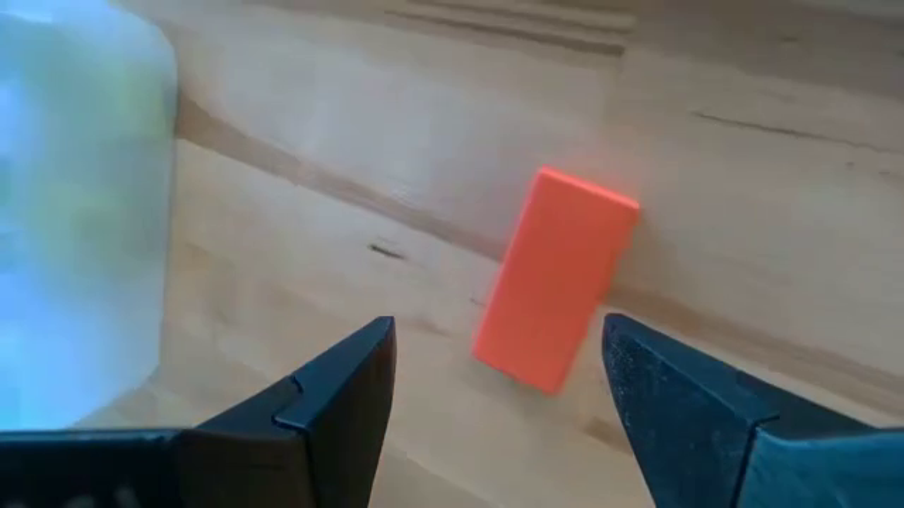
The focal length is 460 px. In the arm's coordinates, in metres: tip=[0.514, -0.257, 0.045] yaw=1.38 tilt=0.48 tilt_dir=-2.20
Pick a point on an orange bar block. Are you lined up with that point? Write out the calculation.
Orange bar block: pixel (579, 219)
Going straight down, the gripper lands at: (537, 303)
Offset right in the picture ≈ 0.010 m
Offset up in the picture ≈ 0.025 m
Picture right, in the arm's axes = (cos(yaw), sin(yaw)) = (cos(1.38), sin(1.38)) = (0.190, 0.982)
Picture up, in the arm's axes = (-sin(yaw), cos(yaw)) = (-0.982, 0.190)
Move = offset right · picture right + offset up · picture up = 0.010 · (0.190, 0.982) + 0.025 · (-0.982, 0.190) = (-0.023, 0.015) m
Goal = tip + move = (0.514, -0.257) + (-0.023, 0.015) = (0.491, -0.242) m
Distance to move = √((-0.023)² + 0.015²) = 0.027 m
Lined up (within 0.02 m)? 0.027 ≥ 0.02, so no
